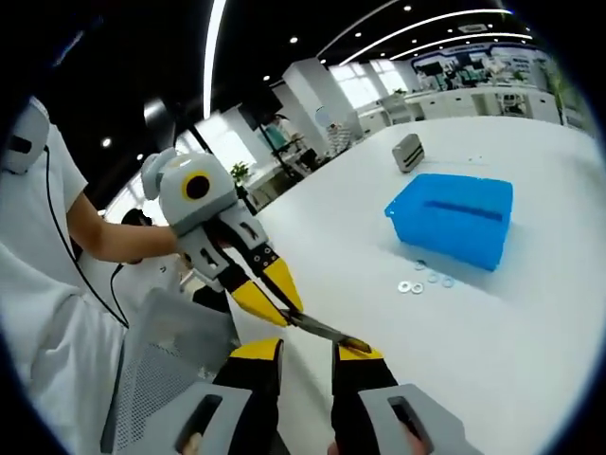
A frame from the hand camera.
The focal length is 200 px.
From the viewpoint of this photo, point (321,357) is 7.6 in away.
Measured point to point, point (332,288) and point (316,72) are 178.7 in apart.
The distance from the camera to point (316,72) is 119.4 in.
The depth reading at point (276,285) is 6.0 in.
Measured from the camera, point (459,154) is 13.7 in away.
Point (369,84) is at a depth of 175.4 in.
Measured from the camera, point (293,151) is 87.1 in away.
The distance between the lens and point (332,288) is 10.6 in.
